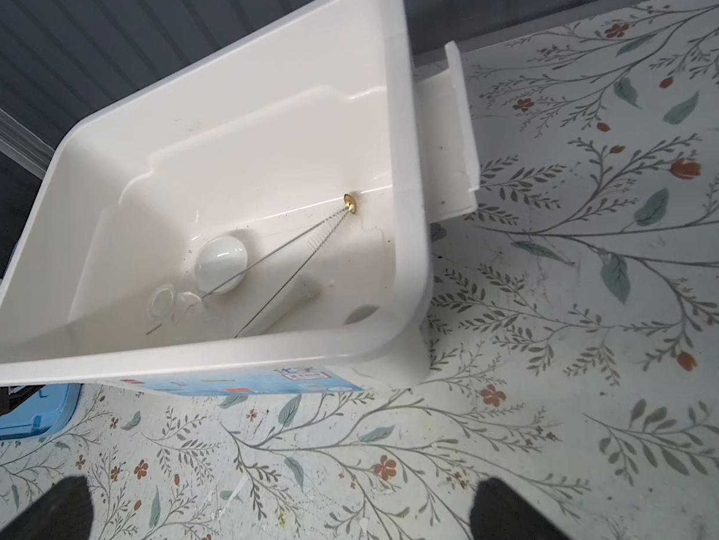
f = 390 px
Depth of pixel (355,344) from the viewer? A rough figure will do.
0.16 m
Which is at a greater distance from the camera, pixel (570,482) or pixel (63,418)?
Pixel (63,418)
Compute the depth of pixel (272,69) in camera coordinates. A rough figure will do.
0.30 m
